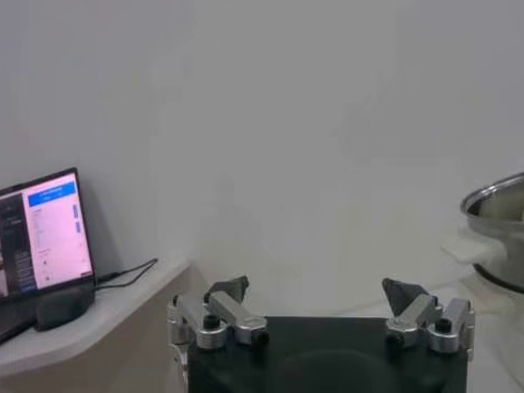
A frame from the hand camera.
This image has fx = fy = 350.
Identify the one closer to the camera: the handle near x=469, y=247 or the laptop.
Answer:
handle
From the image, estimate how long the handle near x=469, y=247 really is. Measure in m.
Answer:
0.067
